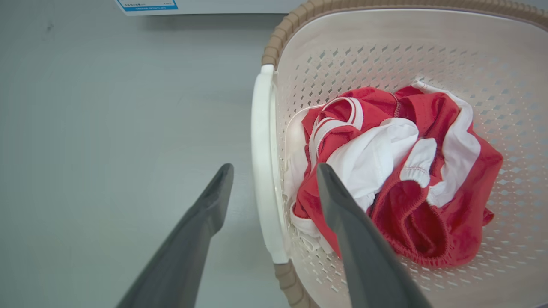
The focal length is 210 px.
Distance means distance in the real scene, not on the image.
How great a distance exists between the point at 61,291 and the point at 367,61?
0.438m

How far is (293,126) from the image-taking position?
24.3 cm

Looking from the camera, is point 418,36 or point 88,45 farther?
point 88,45

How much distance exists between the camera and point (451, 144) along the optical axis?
0.763 ft

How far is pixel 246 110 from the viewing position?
0.945 feet

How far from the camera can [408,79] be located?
0.240 metres

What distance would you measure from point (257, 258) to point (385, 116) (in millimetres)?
228

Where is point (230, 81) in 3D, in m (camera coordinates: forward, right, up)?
(0.295, -0.065, 0.118)

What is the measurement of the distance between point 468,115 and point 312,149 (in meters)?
0.195

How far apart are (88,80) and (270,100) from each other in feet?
1.048

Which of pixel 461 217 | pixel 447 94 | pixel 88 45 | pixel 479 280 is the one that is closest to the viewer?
pixel 479 280

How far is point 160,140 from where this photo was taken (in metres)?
0.274

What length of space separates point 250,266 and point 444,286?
0.631 ft

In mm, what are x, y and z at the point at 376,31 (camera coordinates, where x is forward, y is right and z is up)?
(167, 83, 110)

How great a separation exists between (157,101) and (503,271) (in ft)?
1.368

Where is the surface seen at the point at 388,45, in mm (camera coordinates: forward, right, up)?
(187, 103, 110)

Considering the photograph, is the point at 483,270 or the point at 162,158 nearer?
the point at 483,270

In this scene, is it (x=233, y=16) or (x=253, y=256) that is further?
(x=233, y=16)

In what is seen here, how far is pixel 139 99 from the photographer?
0.281 m

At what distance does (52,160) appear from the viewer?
0.257m

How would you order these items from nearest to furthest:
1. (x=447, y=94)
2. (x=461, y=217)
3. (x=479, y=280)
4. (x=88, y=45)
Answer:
1. (x=479, y=280)
2. (x=461, y=217)
3. (x=447, y=94)
4. (x=88, y=45)

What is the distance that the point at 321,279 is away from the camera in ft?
0.567

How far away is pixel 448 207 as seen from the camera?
21.4 cm
